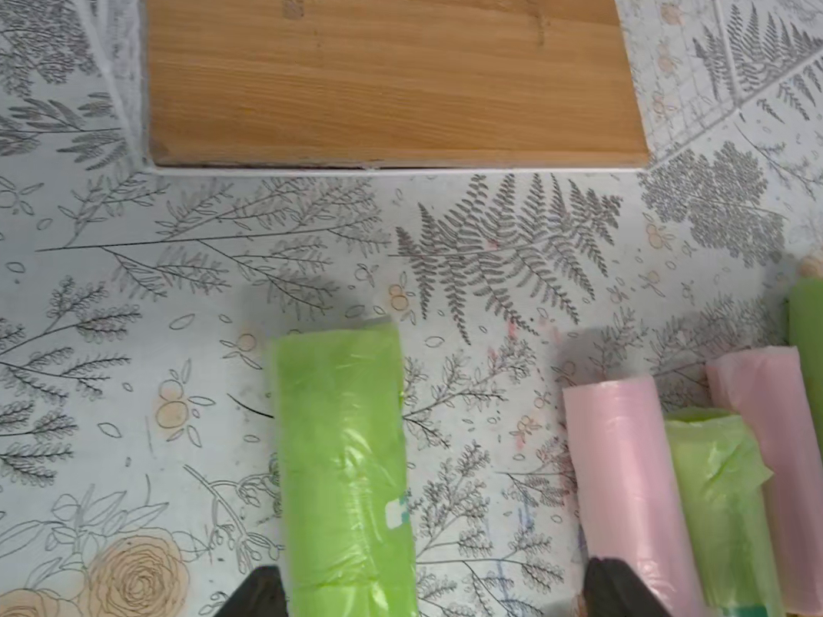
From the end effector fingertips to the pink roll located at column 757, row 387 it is 27.6 cm.
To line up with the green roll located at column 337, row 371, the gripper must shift left.
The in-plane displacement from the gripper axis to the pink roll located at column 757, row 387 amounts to 18.7 cm right and 9.4 cm down.
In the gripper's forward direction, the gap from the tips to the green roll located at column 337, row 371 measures 11.1 cm.
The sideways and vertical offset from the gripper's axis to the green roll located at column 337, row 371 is 3.8 cm left and 3.4 cm down.
